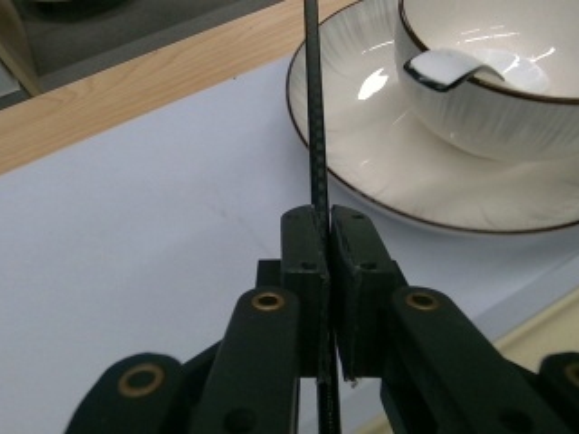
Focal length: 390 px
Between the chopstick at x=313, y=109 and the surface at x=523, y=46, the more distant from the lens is the surface at x=523, y=46.
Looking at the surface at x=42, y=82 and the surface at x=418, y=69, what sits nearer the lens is the surface at x=418, y=69.
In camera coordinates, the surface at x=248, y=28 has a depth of 32.6 centimetres.
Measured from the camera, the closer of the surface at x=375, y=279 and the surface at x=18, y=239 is the surface at x=375, y=279.
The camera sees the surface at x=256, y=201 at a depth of 20.8 centimetres.
